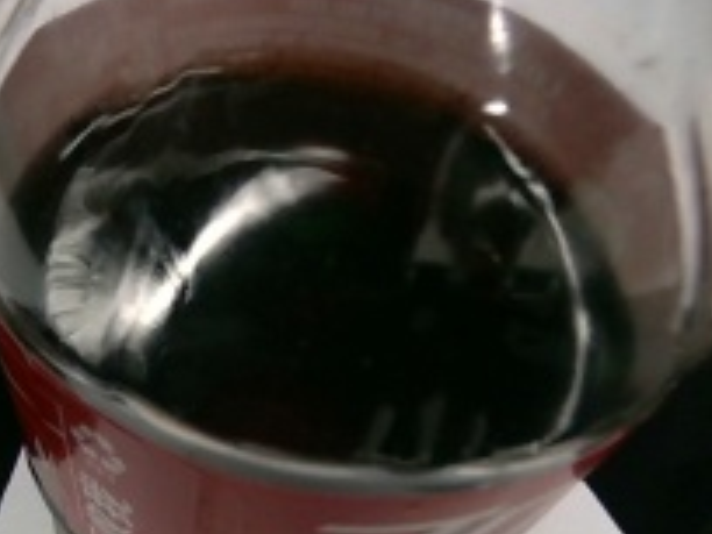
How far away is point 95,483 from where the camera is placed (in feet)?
0.229

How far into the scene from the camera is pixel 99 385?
0.060 m

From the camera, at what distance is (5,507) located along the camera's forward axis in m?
0.168

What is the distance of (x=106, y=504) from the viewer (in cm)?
7.2

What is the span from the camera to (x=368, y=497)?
6.1cm

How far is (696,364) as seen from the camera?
86mm

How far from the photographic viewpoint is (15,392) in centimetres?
7.7

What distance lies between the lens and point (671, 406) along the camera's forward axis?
0.293ft

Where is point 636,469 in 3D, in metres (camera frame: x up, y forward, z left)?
(-0.023, 0.094, -0.031)

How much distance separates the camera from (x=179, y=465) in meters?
0.061

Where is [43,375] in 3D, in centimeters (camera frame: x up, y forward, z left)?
(-1.0, 6.4, 2.8)

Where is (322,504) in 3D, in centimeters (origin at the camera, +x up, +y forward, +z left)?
(-1.9, 6.2, 0.3)
